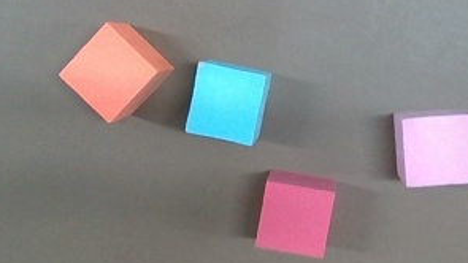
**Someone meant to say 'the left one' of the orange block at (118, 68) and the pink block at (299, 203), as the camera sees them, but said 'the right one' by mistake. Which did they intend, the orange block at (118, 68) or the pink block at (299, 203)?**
the orange block

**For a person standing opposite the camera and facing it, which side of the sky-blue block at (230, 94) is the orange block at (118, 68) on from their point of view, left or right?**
right

